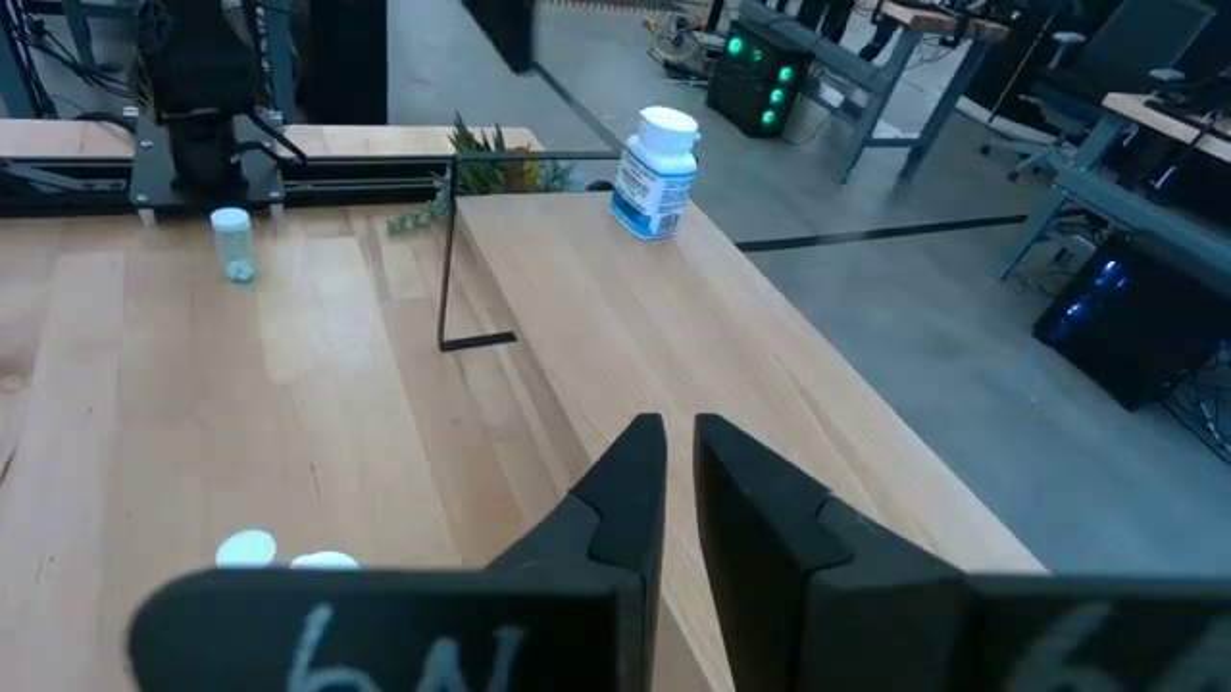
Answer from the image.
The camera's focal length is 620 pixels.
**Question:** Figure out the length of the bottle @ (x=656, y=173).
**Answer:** 9.2 cm.

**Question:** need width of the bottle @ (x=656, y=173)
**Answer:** 5.4 cm.

